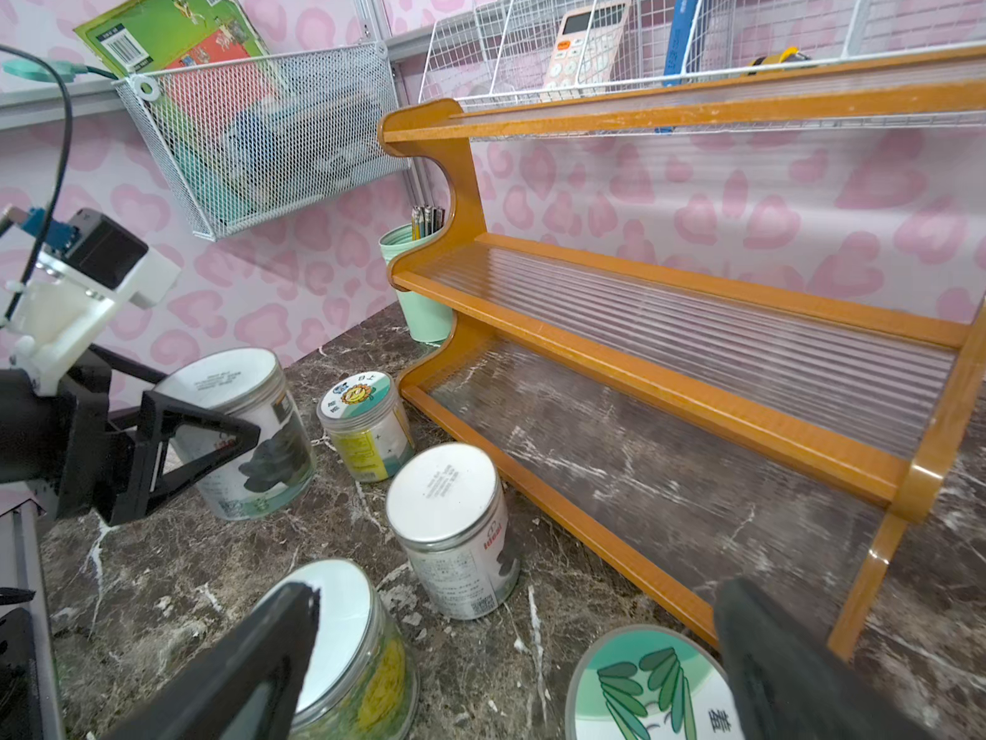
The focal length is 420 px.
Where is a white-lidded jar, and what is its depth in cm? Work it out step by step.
Position in the image: (446, 502)
Edges: (408, 556), (506, 506)
Apparent size = sqrt((506 - 408)^2 + (556 - 506)^2) = 110 px
True size ≈ 7.5 cm
Distance = focal length * true size / apparent size = 420 * 7.5 / 110 = 28.6 cm
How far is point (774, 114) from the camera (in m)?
0.19
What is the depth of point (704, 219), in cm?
56.0
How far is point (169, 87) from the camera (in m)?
0.48
